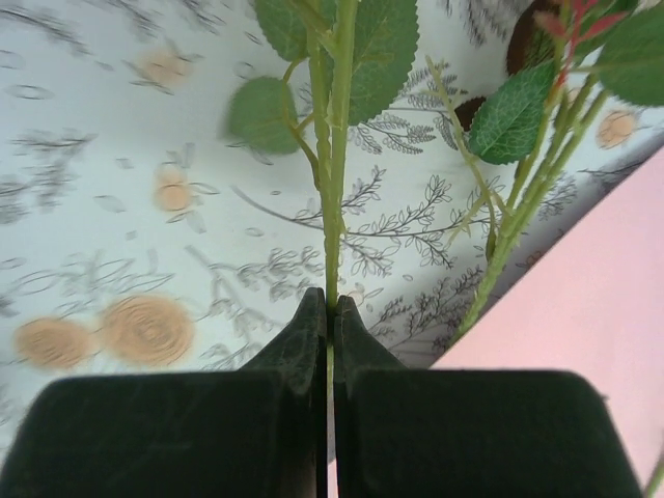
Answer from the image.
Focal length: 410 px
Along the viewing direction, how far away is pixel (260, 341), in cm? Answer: About 19.8 centimeters.
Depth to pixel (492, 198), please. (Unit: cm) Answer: About 18.9 centimeters.
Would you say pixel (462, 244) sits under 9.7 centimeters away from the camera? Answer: No.
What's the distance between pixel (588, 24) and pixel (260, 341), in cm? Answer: About 18.4 centimeters.
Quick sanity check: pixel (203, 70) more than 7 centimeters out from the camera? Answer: Yes.
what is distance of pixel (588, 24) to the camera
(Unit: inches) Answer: About 5.5 inches.
